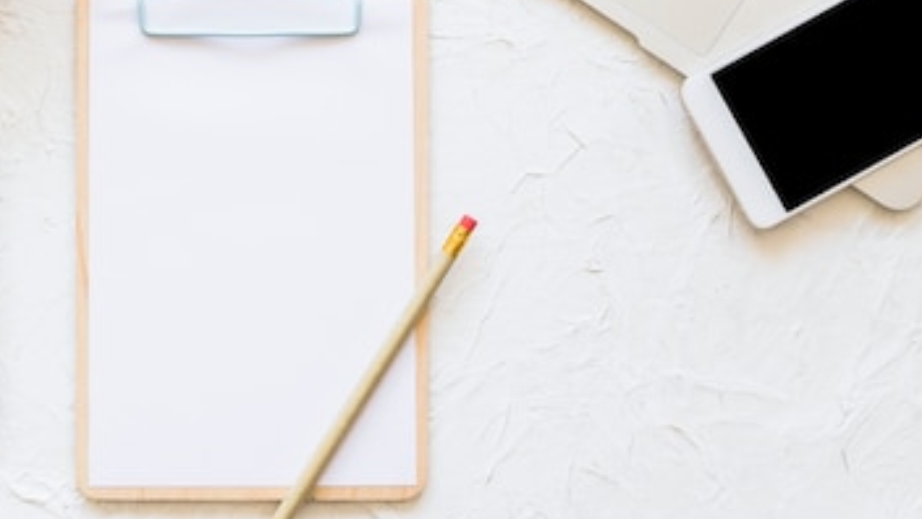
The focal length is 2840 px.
Give me the depth of the clipboard metal clip. Reply in plain English. -> 125 cm or so.
